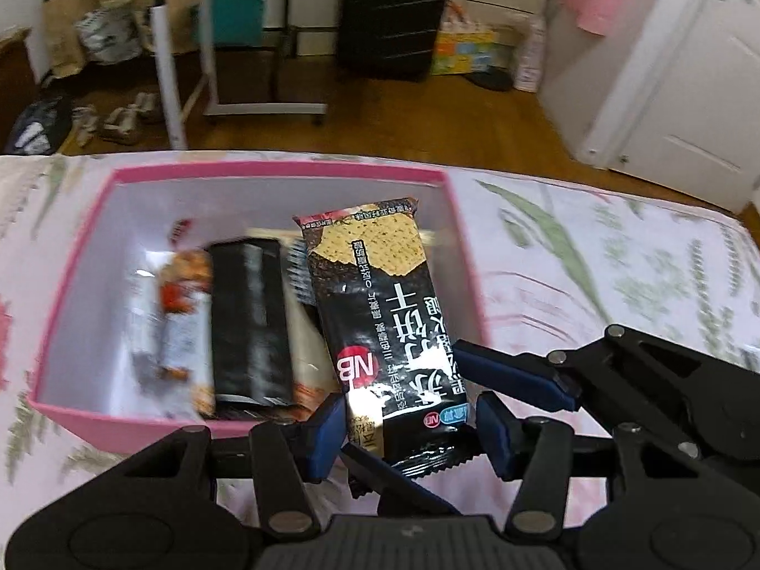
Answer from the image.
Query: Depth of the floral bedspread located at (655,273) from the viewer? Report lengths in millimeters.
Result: Approximately 458 mm.
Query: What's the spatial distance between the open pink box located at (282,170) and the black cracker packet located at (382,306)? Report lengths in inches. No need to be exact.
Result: Best guess: 8 in.
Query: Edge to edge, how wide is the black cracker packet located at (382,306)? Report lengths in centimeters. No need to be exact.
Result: Around 5 cm, I'd say.
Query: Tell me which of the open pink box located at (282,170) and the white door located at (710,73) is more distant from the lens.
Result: The white door lies farther out.
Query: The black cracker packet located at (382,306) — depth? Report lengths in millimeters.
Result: Looks like 171 mm.
